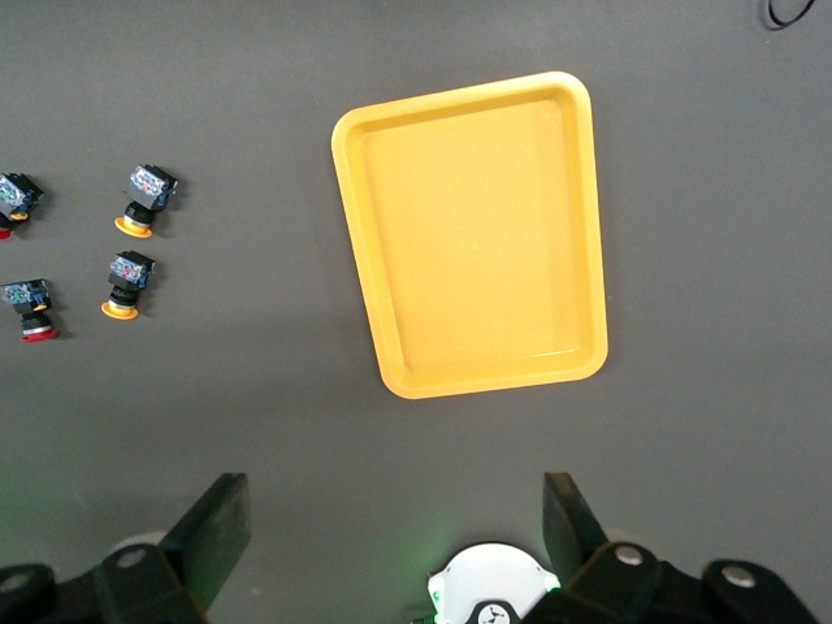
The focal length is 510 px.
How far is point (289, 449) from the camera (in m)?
0.68
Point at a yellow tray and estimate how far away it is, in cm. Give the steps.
Location: (469, 191)
Edges: (455, 89), (504, 387)
Size in the image = √((504 - 455)² + (387 - 89)²) = 302 px
Real size ≈ 33.2 cm
Depth = focal length · real size / size in the image = 510 · 33.2 / 302 = 56.1 cm
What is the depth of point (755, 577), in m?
0.09
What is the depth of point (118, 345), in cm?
65.5
